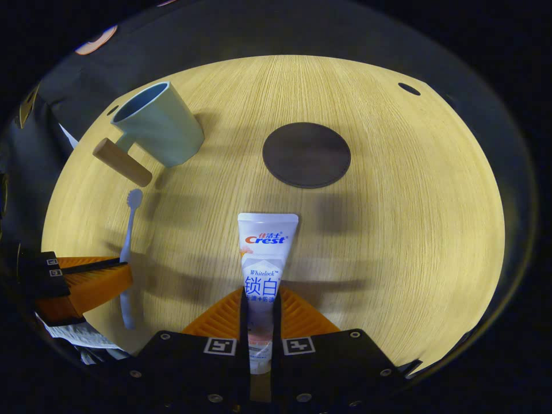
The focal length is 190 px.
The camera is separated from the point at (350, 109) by 7.5 in.
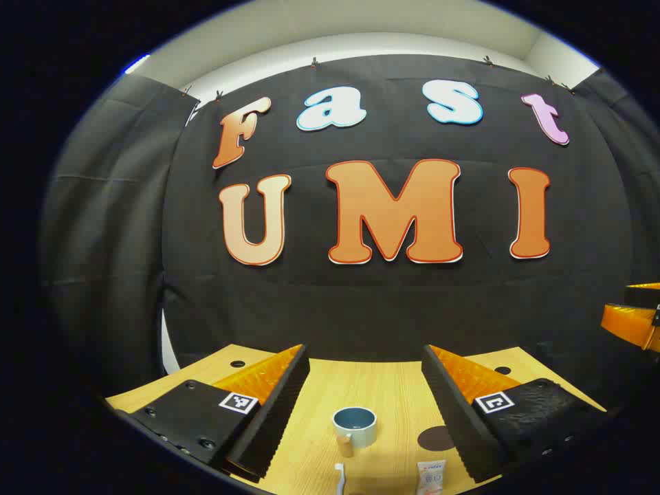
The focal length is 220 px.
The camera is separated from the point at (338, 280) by 24.1 in.
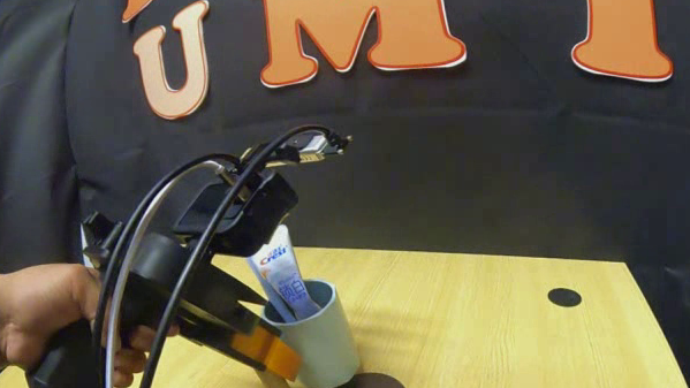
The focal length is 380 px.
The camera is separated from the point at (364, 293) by 23.2 in.
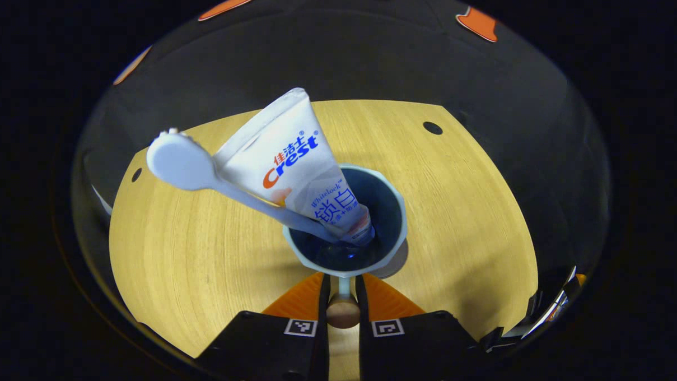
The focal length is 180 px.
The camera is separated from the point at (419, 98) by 15.8 in.
